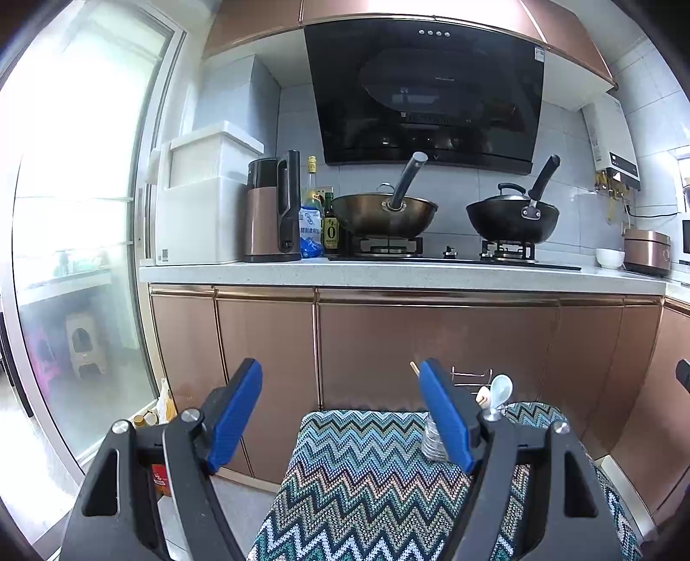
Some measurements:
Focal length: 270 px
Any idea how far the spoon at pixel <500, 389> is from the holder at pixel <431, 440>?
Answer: 15.4 cm
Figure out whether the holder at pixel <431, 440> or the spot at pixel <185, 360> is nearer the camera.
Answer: the holder at pixel <431, 440>
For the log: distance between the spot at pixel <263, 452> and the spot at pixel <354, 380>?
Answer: 41.0 cm
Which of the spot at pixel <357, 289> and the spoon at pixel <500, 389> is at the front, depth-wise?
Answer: the spoon at pixel <500, 389>
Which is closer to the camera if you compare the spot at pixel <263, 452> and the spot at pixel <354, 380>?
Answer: the spot at pixel <354, 380>
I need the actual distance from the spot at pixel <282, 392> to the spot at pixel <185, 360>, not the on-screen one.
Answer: 31.9 cm
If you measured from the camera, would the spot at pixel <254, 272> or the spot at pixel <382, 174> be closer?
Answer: the spot at pixel <254, 272>
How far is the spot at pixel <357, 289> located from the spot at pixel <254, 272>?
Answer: 23.3 cm
